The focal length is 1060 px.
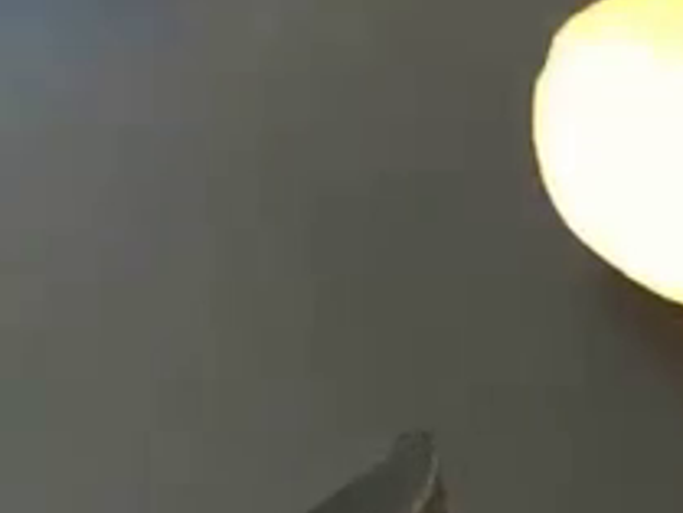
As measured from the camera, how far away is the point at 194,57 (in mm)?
331

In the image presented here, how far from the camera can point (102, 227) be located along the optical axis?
1.013 feet

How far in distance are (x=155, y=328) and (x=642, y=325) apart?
0.422 feet

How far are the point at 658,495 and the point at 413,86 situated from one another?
13.0 centimetres

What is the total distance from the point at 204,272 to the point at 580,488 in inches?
4.86

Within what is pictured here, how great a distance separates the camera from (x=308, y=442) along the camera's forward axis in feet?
0.736

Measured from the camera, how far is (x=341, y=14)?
0.301 m

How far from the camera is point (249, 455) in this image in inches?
9.14

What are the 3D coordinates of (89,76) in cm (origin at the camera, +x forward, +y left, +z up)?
(35.9, 7.8, 5.7)

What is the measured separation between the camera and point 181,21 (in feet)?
1.132

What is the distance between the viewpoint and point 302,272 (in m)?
0.253

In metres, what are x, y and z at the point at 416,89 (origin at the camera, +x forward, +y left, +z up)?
(0.266, -0.019, 0.041)

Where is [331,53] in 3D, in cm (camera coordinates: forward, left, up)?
(29.3, 0.1, 5.4)

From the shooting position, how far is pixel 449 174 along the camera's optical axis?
0.243m

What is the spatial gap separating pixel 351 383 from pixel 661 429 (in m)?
0.071

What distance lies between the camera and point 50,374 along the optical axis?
286 mm
